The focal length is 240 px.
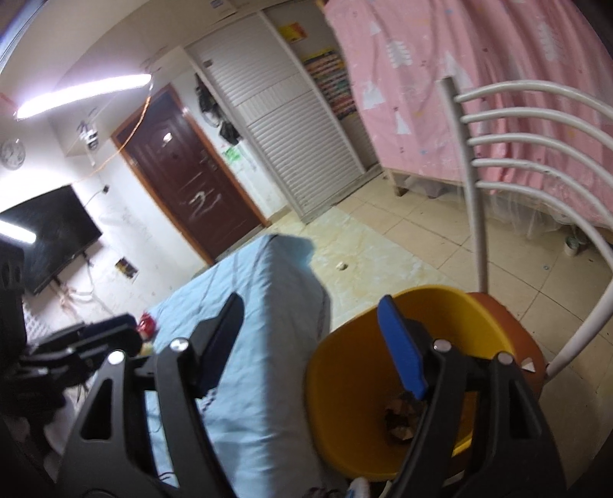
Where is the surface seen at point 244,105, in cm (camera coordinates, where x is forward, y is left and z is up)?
(163.5, 53.3, 110.3)

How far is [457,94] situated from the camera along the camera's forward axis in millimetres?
247

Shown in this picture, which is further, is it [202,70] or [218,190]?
[218,190]

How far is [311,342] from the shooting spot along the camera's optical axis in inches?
11.75

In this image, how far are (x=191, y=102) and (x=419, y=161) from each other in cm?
224.9

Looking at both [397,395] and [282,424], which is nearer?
[282,424]

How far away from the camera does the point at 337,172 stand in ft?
6.84

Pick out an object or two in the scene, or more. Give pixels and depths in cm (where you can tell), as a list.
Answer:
- wall TV (50, 234)
- brown door (192, 172): 226.6 cm

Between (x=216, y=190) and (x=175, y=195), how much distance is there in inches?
19.16

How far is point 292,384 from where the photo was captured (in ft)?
0.67

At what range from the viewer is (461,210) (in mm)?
1197

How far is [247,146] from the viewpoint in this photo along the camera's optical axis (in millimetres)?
1906

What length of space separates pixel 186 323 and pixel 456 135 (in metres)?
0.49

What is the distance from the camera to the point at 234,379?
16.6cm

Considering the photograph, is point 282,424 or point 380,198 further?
point 380,198

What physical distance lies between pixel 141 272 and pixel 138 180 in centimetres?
106.3

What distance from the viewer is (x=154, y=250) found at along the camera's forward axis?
2167 millimetres

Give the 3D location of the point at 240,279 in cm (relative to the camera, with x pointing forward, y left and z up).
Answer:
(29.5, 9.0, -4.9)
